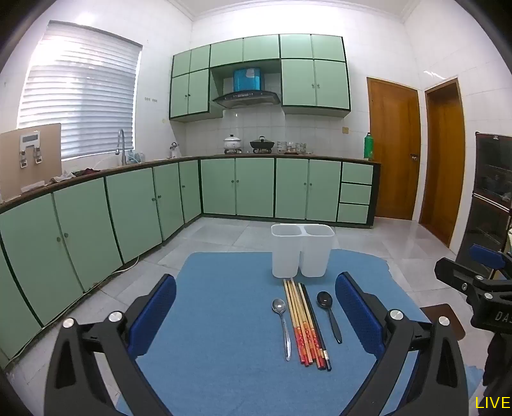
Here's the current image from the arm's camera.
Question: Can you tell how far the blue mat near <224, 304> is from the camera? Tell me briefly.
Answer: I'd estimate 1.3 ft.

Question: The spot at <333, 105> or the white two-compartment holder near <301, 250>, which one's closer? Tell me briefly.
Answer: Looks like the white two-compartment holder near <301, 250>.

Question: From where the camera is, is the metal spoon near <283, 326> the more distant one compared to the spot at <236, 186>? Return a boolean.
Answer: false

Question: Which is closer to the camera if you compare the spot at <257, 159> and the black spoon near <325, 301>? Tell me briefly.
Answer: The nearer one is the black spoon near <325, 301>.

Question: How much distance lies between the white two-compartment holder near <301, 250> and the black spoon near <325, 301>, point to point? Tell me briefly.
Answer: 0.4 ft

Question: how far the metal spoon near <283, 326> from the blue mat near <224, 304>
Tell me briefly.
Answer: Just about 0.4 ft.

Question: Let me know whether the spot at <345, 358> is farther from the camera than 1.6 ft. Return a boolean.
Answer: false

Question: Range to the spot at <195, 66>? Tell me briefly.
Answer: Approximately 6.3 ft.

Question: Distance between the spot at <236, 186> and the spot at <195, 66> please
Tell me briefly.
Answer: Roughly 5.7 ft in a straight line.

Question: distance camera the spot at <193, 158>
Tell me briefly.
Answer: 7.0 ft or so.

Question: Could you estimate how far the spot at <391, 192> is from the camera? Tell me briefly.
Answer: About 7.5 ft from the camera.

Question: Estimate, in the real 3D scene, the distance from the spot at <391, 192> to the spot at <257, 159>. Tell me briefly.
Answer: It comes to 6.3 ft.

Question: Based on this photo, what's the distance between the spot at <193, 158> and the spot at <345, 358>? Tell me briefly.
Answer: About 7.5 ft, straight-line.

